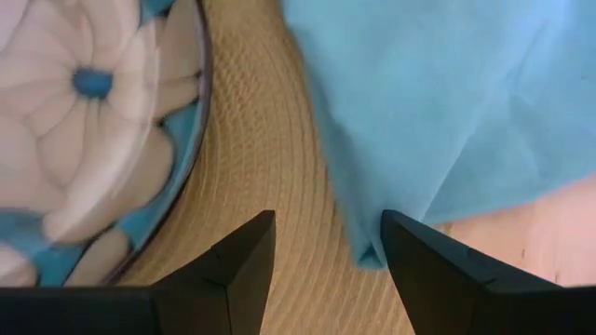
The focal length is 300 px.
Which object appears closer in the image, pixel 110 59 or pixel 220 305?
pixel 220 305

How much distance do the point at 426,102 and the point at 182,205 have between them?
0.383ft

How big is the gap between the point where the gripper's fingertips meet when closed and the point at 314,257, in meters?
0.030

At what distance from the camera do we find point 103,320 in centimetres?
3.5

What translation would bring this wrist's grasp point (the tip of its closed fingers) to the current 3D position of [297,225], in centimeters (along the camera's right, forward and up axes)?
(-1.1, 2.4, -0.7)

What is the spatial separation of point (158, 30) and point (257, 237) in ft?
0.327

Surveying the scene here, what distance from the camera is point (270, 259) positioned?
0.305 ft

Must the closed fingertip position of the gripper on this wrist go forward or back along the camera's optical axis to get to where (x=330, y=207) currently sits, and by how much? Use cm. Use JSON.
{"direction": "forward", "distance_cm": 2.7}

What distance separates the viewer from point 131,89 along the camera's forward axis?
0.405ft

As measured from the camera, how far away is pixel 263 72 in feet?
0.469

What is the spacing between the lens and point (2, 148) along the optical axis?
11.6 centimetres

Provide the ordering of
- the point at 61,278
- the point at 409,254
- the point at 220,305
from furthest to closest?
the point at 61,278, the point at 409,254, the point at 220,305

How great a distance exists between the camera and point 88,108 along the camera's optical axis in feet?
0.401

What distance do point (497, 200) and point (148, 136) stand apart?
15.6cm

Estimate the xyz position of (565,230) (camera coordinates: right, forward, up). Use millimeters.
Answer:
(131, 147, -30)

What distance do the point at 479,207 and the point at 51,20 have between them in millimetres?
204

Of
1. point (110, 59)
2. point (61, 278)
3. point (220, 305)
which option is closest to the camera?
point (220, 305)

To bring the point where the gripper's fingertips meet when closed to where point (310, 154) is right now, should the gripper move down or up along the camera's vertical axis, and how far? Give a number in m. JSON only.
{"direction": "up", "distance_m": 0.025}

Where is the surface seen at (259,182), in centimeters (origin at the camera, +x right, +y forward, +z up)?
(-1.8, 13.4, -0.6)

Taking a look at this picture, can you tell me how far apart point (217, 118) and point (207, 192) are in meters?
0.034

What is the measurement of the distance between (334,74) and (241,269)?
0.316ft

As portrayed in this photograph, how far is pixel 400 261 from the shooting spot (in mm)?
90

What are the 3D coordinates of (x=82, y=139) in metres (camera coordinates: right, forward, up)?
(-0.087, 0.120, 0.012)

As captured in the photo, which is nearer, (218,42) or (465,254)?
(465,254)

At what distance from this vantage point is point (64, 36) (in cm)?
12.6

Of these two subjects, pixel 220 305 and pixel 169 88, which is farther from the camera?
pixel 169 88

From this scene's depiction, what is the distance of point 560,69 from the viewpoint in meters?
0.146
